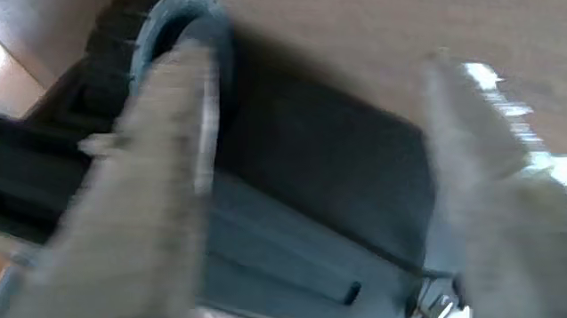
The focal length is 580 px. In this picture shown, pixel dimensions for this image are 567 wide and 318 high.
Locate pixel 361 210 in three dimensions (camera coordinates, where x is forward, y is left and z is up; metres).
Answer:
(0.423, -0.057, -0.036)

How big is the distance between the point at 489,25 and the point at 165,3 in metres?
0.241

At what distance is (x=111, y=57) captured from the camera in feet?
1.381

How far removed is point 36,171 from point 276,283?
174mm

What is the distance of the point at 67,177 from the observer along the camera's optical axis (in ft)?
1.224

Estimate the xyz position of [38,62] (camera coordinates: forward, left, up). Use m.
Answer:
(0.749, 0.328, 0.129)

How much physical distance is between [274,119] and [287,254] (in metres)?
0.130

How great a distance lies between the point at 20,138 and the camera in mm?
413

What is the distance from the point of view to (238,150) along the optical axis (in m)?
0.432

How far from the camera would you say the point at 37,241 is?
14.28 inches

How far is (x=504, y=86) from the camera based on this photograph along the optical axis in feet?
1.500

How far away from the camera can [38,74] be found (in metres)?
0.784

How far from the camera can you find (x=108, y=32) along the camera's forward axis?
42.7 centimetres

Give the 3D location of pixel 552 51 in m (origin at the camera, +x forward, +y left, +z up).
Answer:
(0.402, -0.189, 0.077)

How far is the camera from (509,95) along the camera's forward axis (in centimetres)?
46.4

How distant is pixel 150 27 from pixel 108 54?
1.50 inches

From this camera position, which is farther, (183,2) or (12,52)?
(12,52)

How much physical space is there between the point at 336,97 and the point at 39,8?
368 millimetres

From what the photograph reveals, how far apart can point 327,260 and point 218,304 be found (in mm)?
75

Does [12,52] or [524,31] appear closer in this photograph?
[524,31]

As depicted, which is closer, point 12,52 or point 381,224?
point 381,224
